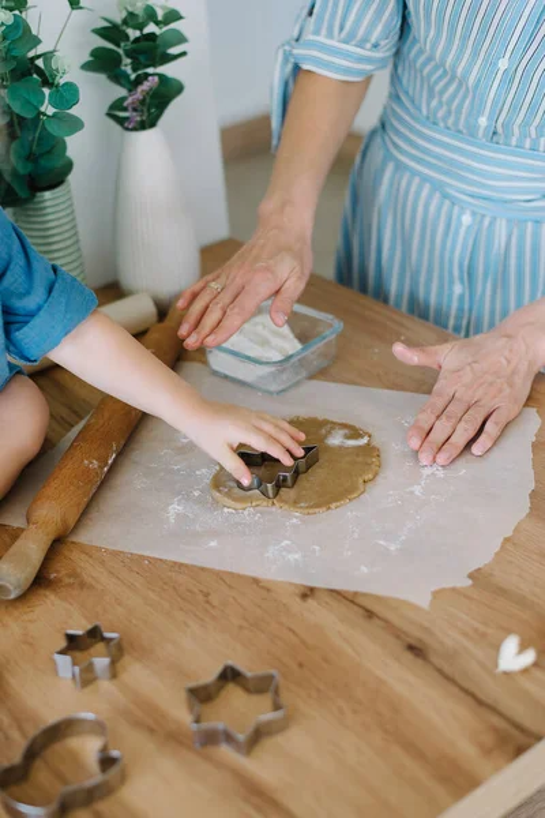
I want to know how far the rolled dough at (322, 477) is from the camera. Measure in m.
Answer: Looks like 1.355 metres.
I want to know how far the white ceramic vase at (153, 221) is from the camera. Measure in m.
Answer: Looks like 1.650 metres.
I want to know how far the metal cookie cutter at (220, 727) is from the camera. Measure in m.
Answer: Looks like 1.105 metres.
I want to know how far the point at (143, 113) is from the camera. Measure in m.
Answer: Looks like 1.623 metres.
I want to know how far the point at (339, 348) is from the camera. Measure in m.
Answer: Looks like 1.587 metres.
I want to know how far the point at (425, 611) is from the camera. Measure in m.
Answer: Looks like 1.206 metres.
